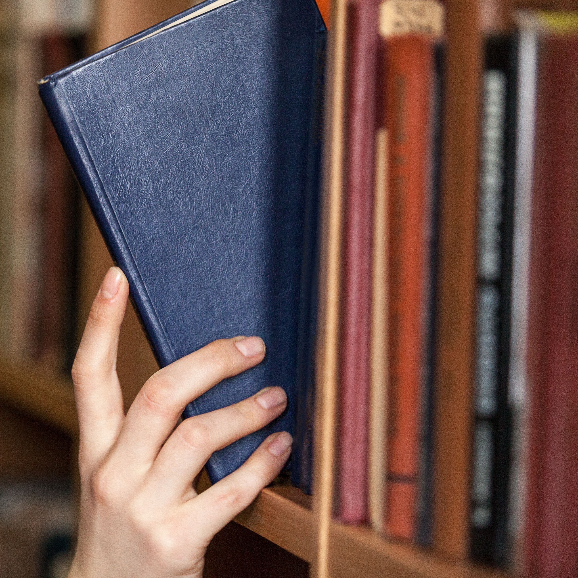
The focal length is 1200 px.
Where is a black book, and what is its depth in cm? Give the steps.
Pixel: (495, 308)
Endpoints: (490, 560), (499, 35)
Apparent size = sqrt((499 - 490)**2 + (560 - 35)**2) = 525 px
Actual size ~ 17.8 cm
Depth = focal length * actual size / apparent size = 1200 * 17.8 / 525 = 40.7 cm
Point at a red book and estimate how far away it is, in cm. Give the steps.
Pixel: (405, 267)
Endpoints: (402, 537), (409, 35)
Apparent size = sqrt((409 - 402)**2 + (537 - 35)**2) = 502 px
Actual size ~ 18.3 cm
Depth = focal length * actual size / apparent size = 1200 * 18.3 / 502 = 43.7 cm
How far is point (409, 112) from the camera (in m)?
0.44
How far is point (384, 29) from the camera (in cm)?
45.1
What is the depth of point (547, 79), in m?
0.40
